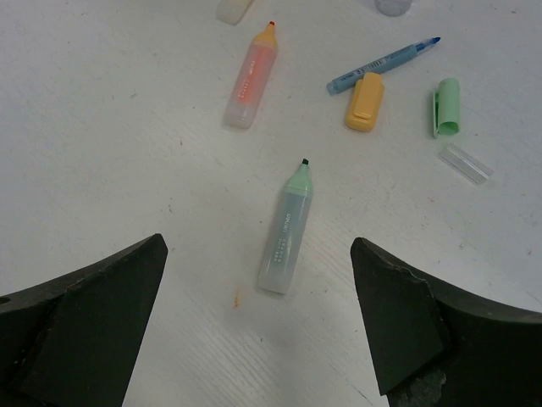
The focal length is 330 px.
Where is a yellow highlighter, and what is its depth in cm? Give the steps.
Pixel: (362, 114)
Endpoints: (357, 130), (375, 73)
Span in the image = √((375 - 357)² + (130 - 73)²) = 60 px
True span ≈ 4.8 cm
Distance = focal length × true span / span in the image = 330 × 4.8 / 60 = 26.4 cm
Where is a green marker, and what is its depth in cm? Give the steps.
Pixel: (283, 248)
Endpoints: (271, 291), (305, 159)
Span in the image = √((305 - 271)² + (291 - 159)²) = 136 px
True span ≈ 10.3 cm
Distance = focal length × true span / span in the image = 330 × 10.3 / 136 = 25.0 cm
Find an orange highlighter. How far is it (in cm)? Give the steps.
Pixel: (252, 76)
Endpoints: (241, 69), (267, 79)
Span in the image = √((267 - 241)² + (79 - 69)²) = 28 px
True span ≈ 2.4 cm
Distance = focal length × true span / span in the image = 330 × 2.4 / 28 = 28.3 cm
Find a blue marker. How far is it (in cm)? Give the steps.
Pixel: (409, 52)
Endpoints: (328, 90), (439, 39)
Span in the image = √((439 - 328)² + (90 - 39)²) = 122 px
True span ≈ 10.6 cm
Distance = focal length × true span / span in the image = 330 × 10.6 / 122 = 28.7 cm
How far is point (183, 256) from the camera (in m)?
0.257
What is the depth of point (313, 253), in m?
0.251
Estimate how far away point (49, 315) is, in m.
0.073
